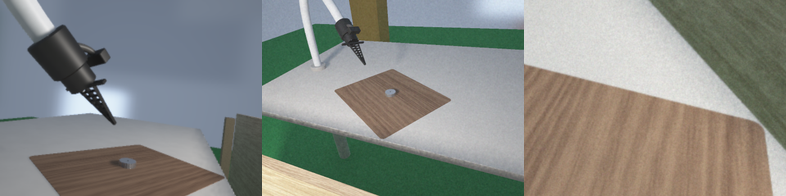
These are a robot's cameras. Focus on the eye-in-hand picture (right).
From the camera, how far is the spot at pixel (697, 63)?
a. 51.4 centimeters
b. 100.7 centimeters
a
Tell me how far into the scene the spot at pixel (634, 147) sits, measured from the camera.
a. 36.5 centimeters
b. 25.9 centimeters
a
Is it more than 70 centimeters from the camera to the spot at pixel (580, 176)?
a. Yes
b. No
b
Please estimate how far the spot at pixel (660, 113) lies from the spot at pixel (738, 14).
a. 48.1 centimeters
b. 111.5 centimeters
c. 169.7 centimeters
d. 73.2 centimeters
a
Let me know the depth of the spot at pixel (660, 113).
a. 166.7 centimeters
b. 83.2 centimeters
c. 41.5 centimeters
c
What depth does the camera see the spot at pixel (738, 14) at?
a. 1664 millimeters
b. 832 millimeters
b
